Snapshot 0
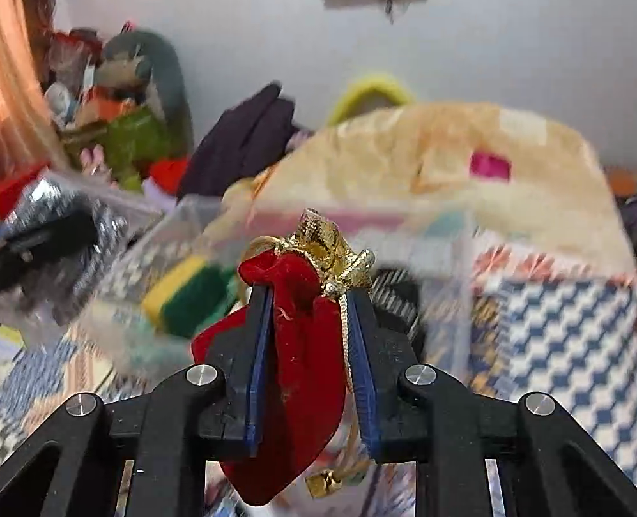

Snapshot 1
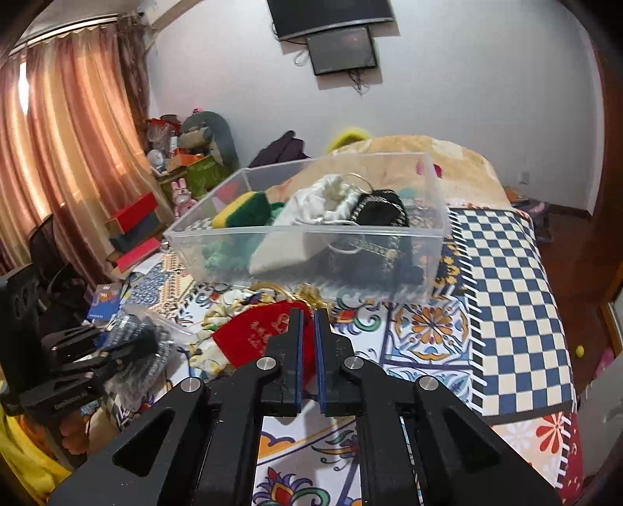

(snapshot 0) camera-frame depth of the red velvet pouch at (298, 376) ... 0.109 m
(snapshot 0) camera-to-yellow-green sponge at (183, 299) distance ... 0.266 m
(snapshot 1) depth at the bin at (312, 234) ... 0.159 m
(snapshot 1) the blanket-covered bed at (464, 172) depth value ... 0.601 m
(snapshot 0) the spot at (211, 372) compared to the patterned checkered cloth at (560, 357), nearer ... the spot at (211, 372)
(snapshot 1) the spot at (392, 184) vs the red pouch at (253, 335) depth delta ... 0.109 m
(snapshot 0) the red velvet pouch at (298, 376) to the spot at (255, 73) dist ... 1.741 m
